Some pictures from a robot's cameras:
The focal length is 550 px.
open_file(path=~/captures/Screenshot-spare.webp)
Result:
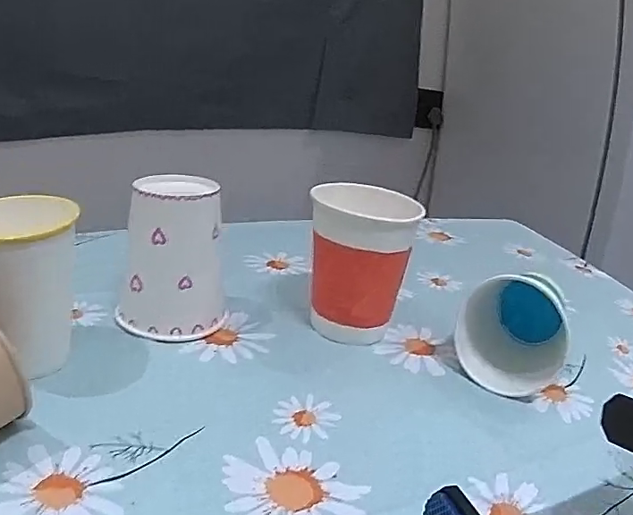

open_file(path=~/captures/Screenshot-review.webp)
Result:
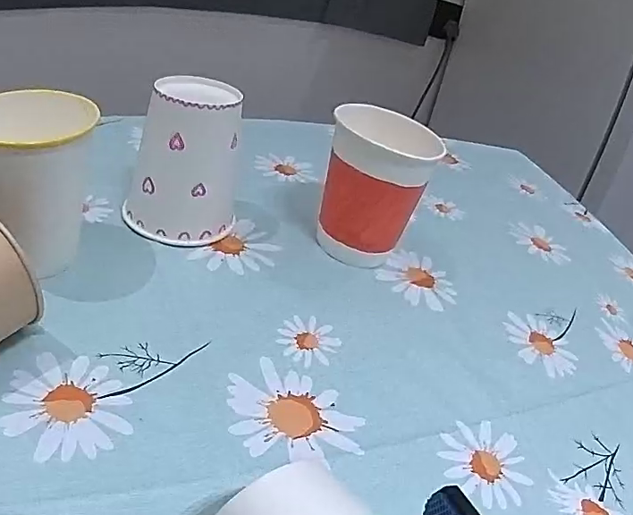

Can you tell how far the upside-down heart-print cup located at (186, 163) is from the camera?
About 31.0 cm
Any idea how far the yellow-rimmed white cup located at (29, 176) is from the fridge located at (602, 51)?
About 91.8 cm
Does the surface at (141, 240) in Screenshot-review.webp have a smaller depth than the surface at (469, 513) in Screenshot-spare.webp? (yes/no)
No
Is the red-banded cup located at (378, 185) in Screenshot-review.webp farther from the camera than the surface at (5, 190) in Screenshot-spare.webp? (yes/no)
No
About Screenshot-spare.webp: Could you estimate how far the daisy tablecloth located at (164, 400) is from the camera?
About 27.6 cm
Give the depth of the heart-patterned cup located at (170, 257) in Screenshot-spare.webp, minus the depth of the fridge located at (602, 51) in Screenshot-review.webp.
-49.7 cm
